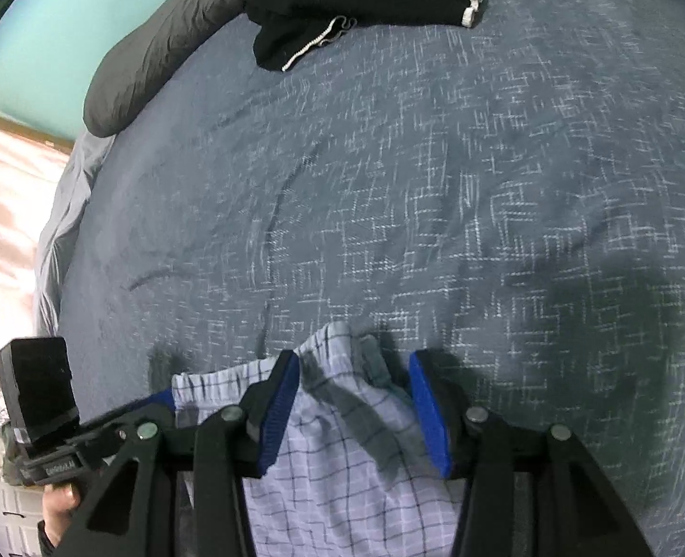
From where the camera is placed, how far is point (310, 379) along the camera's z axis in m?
0.125

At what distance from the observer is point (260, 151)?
231 millimetres

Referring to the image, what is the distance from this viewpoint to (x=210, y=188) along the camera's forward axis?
258 mm

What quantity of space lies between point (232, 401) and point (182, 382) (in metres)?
0.048

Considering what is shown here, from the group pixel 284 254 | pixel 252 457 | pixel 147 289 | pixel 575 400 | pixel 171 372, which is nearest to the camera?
pixel 252 457

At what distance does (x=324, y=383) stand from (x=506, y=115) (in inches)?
6.66

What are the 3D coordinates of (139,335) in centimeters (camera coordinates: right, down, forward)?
(-23.6, 6.4, 27.7)

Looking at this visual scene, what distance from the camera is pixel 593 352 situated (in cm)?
8.7

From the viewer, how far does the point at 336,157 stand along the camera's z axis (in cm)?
18.2

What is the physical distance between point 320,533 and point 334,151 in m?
0.232

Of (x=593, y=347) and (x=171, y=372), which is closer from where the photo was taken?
(x=593, y=347)

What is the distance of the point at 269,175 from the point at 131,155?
593 millimetres

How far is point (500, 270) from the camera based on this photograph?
11.6 cm

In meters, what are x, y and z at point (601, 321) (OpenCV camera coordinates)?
(0.109, 0.017, 0.087)

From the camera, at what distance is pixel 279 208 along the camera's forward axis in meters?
0.196

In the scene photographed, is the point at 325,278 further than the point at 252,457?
Yes

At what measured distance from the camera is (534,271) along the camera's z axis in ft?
0.356

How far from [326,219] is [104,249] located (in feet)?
1.823

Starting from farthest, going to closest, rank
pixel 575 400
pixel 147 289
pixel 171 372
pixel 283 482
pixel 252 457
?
pixel 147 289
pixel 171 372
pixel 283 482
pixel 575 400
pixel 252 457

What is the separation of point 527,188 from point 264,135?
8.51 inches

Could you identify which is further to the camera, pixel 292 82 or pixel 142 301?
pixel 142 301

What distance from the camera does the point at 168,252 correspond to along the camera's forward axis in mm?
270

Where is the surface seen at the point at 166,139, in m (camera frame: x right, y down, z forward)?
(-0.297, -0.234, 0.388)
